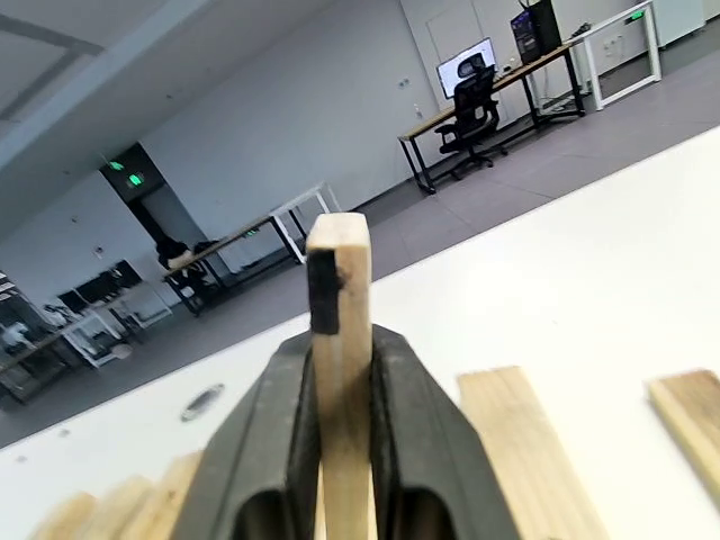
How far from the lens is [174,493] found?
26.0cm

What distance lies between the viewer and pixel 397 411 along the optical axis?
0.062 meters

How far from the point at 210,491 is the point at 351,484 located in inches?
1.62

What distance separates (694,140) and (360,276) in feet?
1.621

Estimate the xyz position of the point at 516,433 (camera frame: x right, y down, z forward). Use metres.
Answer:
(0.082, 0.070, 0.175)

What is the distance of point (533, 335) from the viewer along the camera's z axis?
0.782 feet

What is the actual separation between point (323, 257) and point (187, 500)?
0.047 m

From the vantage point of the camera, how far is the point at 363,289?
72 millimetres

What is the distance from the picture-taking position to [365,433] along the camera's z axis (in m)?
0.080

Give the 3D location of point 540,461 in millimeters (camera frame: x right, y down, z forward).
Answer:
(85, 77, 158)

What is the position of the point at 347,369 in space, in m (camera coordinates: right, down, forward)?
(-0.002, 0.016, 0.076)

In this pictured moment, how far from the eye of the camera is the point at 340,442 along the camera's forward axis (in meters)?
0.081

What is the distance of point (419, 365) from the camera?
2.90 inches

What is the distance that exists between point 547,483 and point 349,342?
0.438 ft

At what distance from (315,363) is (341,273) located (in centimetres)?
2.1

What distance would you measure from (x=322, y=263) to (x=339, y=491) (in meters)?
0.057

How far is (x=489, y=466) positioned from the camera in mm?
57

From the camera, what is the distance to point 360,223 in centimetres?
8.3
